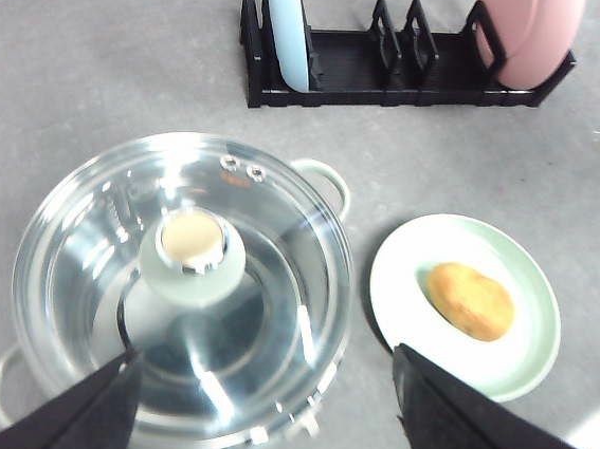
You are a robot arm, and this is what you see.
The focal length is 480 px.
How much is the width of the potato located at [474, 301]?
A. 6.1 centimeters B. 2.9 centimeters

A

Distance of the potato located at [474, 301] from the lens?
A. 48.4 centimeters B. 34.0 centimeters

A

